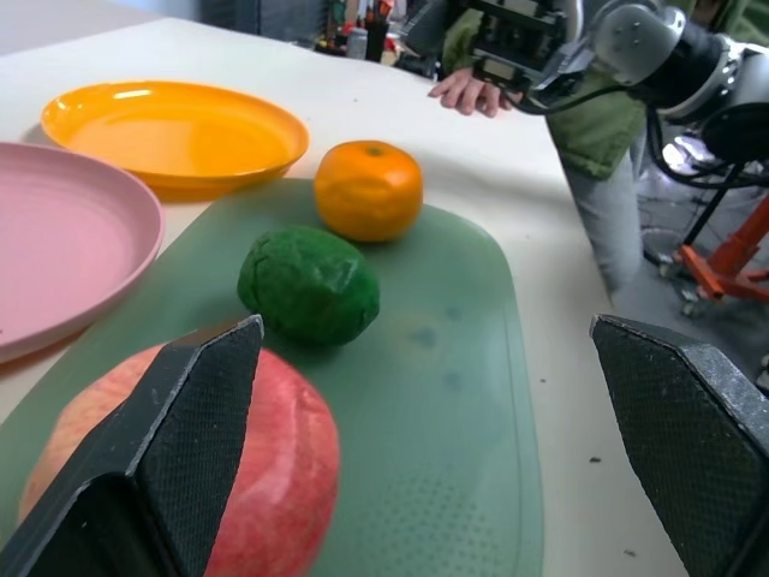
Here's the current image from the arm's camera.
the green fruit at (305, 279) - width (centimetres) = 6.5
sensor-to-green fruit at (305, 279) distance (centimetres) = 20.5
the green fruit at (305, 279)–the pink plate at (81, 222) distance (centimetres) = 16.2
